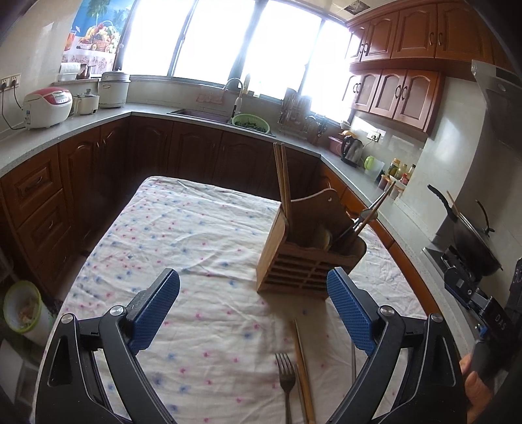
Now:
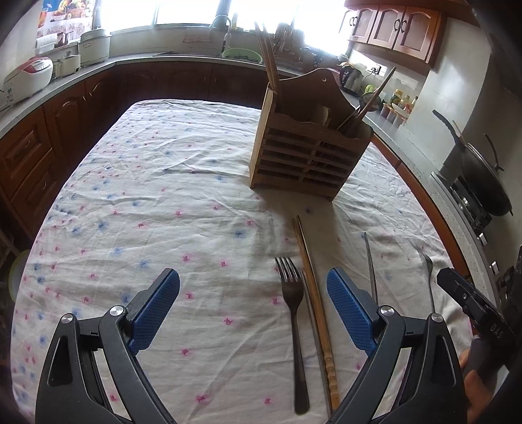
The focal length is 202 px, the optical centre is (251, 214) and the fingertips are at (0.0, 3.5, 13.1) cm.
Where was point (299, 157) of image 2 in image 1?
[300, 272]
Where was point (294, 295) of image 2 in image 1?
[288, 383]
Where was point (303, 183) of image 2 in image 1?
[301, 289]
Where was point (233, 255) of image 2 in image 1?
[243, 353]
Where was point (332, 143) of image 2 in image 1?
[330, 262]
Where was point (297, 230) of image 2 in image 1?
[293, 330]
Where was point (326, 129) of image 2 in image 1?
[326, 253]
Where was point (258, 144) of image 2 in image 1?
[267, 260]
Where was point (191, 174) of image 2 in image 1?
[207, 277]
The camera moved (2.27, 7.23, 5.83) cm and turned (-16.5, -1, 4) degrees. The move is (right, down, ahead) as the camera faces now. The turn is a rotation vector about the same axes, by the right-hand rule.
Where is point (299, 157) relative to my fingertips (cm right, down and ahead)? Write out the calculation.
Same point in image 1: (300, 272)
Lens distortion: too large to triangulate
Estimated depth ~ 25.4 cm
Right of the camera ~ 6.3 cm
Down from the camera ~ -7.4 cm
From the fingertips = (right, down, depth) - fingertips = (6.3, -7.4, 25.4) - (0.0, 3.5, 13.1) = (6.3, -10.9, 12.3) cm
Is that point where the fingertips would close? no
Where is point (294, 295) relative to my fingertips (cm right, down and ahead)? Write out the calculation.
Same point in image 1: (288, 383)
Lens distortion: too large to triangulate
Estimated depth ~ 18.2 cm
Right of the camera ~ 4.2 cm
Down from the camera ~ 8.0 cm
From the fingertips = (right, down, depth) - fingertips = (4.2, 8.0, 18.2) - (0.0, 3.5, 13.1) = (4.2, 4.5, 5.1) cm
Is that point where the fingertips would close? no
